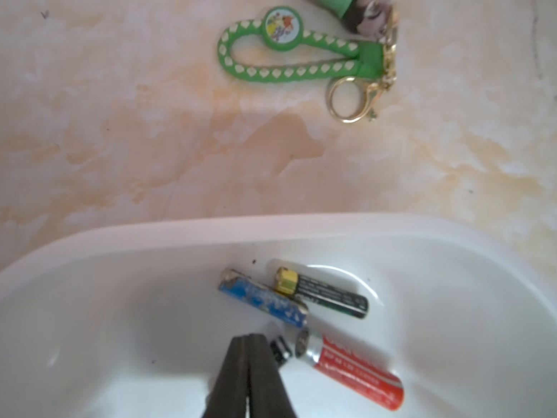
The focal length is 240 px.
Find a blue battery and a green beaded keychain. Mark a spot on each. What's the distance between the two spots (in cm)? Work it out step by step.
Blue battery: at (239, 286), depth ≈ 10.8 cm
Green beaded keychain: at (365, 66), depth ≈ 12.8 cm
Gap across the image ≈ 12.4 cm
Depth gap = 12.8 - 10.8 = 2.0 cm
Straight-line distance = sqrt(gap across the image^2 + depth gap^2) = sqrt(12.4^2 + 2.0^2) = 12.6 cm
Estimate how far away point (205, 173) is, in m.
0.12
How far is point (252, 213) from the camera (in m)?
0.12
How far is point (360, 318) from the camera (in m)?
0.11
